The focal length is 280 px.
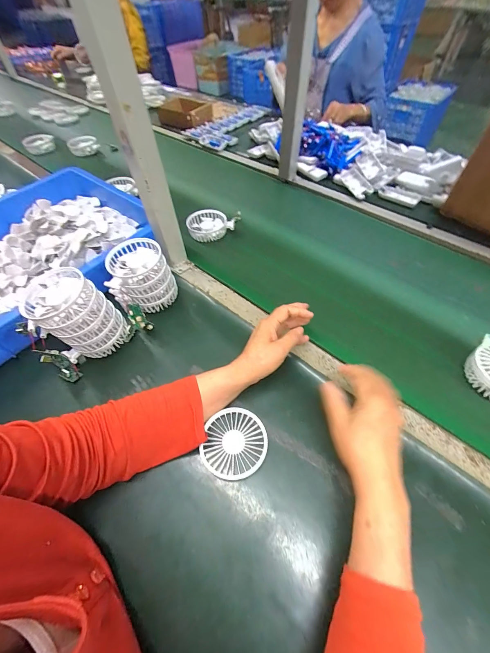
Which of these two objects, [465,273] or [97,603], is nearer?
[97,603]

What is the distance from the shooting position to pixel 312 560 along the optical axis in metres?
0.300

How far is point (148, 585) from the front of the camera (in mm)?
297

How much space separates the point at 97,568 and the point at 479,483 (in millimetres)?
433

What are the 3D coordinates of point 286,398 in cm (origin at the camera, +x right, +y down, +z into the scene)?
(6.2, 10.8, 41.4)

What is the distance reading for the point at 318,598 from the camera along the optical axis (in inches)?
11.06

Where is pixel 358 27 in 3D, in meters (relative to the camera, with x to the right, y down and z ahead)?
(0.380, -1.002, 0.921)

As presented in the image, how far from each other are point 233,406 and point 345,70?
1.292 meters

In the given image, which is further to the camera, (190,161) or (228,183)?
(190,161)

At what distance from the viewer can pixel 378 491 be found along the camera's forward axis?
10.05 inches

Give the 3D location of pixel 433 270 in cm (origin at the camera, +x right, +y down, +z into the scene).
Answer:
(38.6, -11.4, 56.3)

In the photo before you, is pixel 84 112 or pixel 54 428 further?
pixel 84 112

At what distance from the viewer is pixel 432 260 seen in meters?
0.580

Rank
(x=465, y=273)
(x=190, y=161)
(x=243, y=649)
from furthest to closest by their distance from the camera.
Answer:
(x=190, y=161) → (x=465, y=273) → (x=243, y=649)

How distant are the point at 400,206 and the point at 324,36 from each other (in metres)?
0.888

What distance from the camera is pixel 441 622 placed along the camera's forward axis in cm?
27.6

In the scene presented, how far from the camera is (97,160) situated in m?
1.000

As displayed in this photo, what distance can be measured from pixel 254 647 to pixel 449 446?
314mm

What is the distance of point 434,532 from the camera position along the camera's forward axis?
311 mm

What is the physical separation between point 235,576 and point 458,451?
0.311 metres

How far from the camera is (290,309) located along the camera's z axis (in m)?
0.419

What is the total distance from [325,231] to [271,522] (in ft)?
1.944

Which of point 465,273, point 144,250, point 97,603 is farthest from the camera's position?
point 465,273
